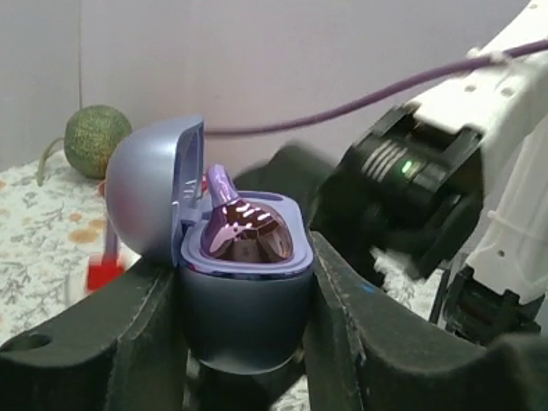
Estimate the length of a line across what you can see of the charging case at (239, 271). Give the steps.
Real span ≈ 5.3 cm
Edges: (147, 127), (293, 354)
Span in the image = √((293 - 147)² + (354 - 127)²) = 270 px
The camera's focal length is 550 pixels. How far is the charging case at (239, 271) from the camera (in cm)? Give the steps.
Depth = focal length · real span / span in the image = 550 · 5.3 / 270 = 10.8 cm
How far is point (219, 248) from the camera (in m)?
0.103
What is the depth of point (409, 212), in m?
0.298
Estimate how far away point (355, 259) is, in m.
0.288
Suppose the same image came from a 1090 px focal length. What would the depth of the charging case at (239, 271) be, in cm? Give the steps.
Depth = focal length · real span / span in the image = 1090 · 5.3 / 270 = 21.4 cm
